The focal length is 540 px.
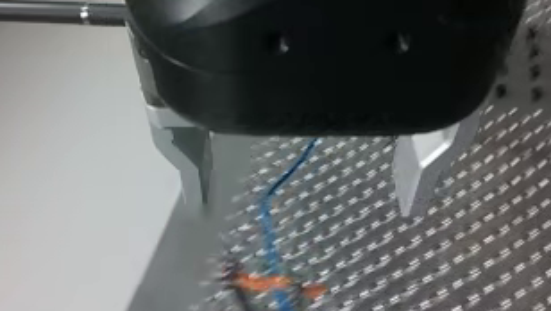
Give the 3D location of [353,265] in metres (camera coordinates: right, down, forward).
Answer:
(0.056, 0.080, 0.393)

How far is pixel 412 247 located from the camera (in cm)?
40.1

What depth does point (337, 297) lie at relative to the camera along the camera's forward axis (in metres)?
0.377

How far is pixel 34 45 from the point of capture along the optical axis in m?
1.887

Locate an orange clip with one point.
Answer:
[267,283]

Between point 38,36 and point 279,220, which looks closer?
point 279,220

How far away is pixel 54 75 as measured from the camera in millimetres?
1741

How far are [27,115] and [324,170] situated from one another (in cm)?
135.2

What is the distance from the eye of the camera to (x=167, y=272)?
0.406m

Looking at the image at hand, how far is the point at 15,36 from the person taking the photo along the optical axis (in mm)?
1943

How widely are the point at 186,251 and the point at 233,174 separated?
0.274ft

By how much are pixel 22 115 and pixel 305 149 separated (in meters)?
1.339

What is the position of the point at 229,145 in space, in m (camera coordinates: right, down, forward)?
(-0.041, -0.009, 0.492)

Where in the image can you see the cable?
(272, 236)

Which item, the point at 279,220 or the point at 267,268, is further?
the point at 279,220

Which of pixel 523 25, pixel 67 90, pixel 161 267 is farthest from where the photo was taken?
pixel 67 90

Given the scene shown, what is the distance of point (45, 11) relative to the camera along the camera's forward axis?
2.462 feet

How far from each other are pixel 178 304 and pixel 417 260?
0.572ft

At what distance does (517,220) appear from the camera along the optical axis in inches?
16.07
